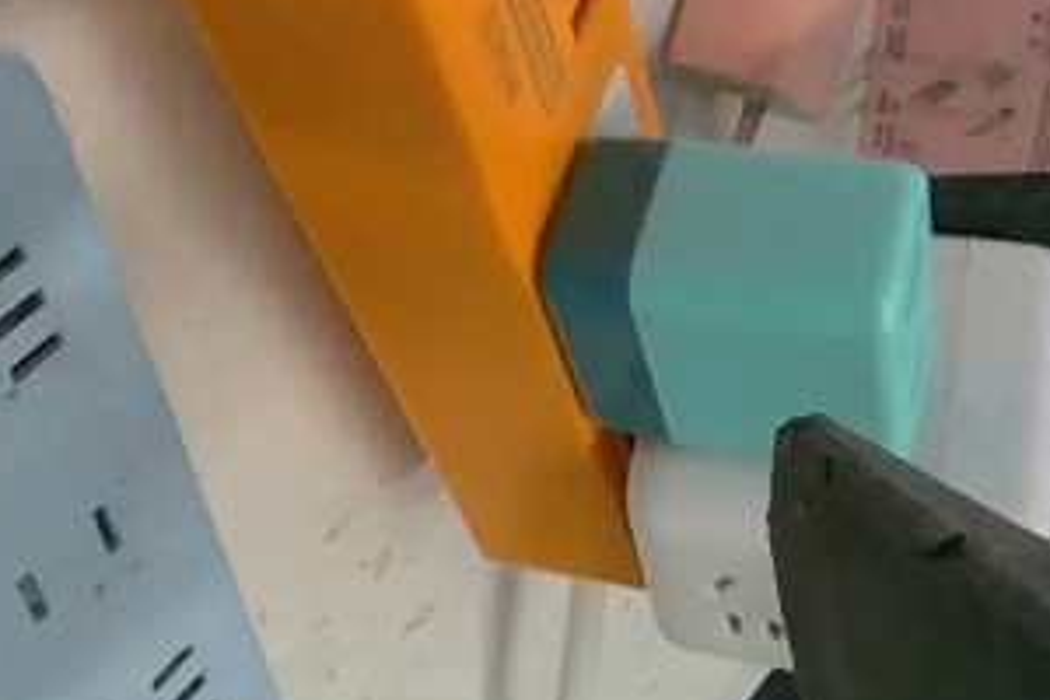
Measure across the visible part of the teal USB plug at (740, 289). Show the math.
Actual size ≈ 4.1 cm
Endpoints: (725, 450), (754, 147)
Apparent size = √((754 − 725)² + (450 − 147)²) = 304 px
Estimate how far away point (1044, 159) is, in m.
0.393
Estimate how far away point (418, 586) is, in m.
0.308
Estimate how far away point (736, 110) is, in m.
0.359
